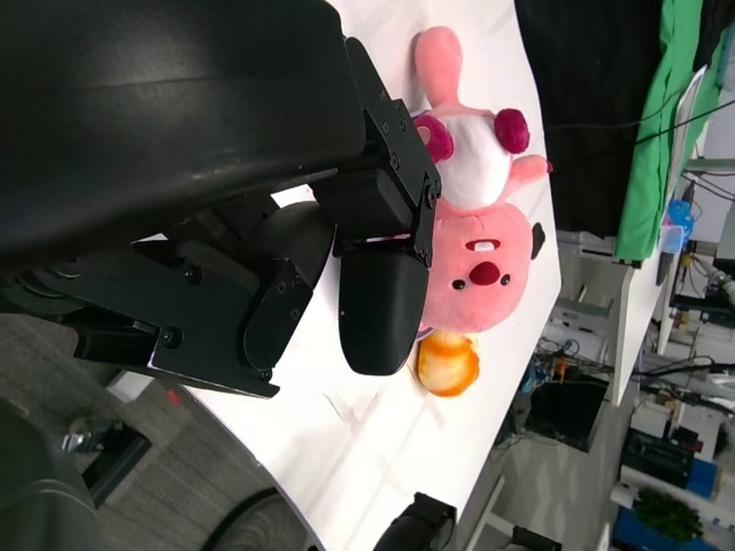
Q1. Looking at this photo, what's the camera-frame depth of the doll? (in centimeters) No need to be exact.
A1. 35

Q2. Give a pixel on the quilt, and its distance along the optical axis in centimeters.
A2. No quilt in this image

